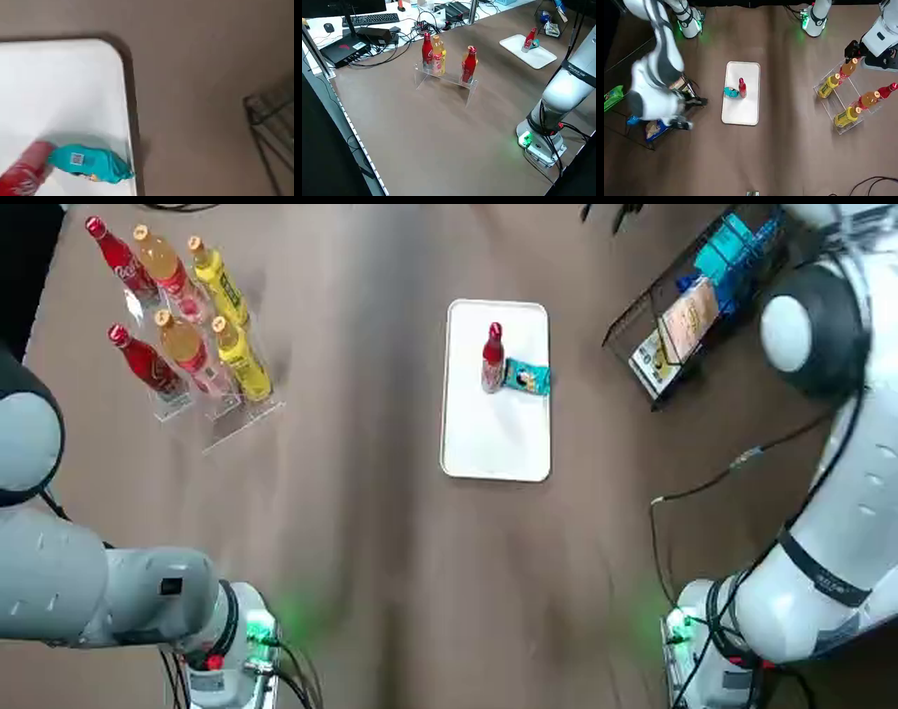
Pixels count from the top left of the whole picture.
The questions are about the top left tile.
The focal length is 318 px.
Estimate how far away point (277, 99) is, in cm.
37.1
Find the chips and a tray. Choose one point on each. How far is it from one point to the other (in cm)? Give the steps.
Chips: at (91, 162), depth ≈ 45.0 cm
Tray: at (40, 87), depth ≈ 44.7 cm
Difference across the image ≈ 12.8 cm
Depth difference = 45.0 − 44.7 = 0.3 cm
Straight-line distance = √(difference across the image² + depth difference²) = √(12.8² + 0.3²) = 12.8 cm
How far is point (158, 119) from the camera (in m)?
0.43
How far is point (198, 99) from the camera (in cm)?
39.8
